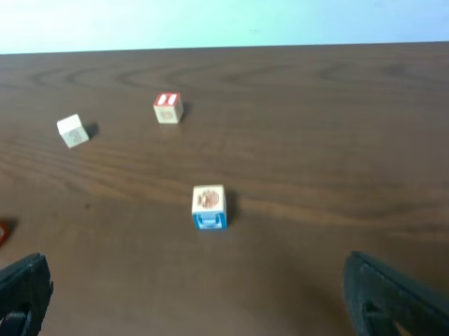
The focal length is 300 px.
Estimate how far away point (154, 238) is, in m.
0.300
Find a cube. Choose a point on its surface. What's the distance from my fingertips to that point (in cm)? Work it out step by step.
Where the fingertips would meet: at (191, 277), depth ≈ 9.5 cm
Cube: at (208, 194), depth ≈ 28.8 cm
Ahead = object depth - fingertip depth = 28.8 - 9.5 = 19.3 cm
Right of the fingertips ≈ 1.6 cm
Down from the fingertips ≈ -0.8 cm
Straight-line distance = √(ahead² + right² + down²) = √(19.3² + 1.6² + (-0.8)²) = 19.4 cm
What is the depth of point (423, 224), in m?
0.262
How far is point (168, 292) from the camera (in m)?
0.261
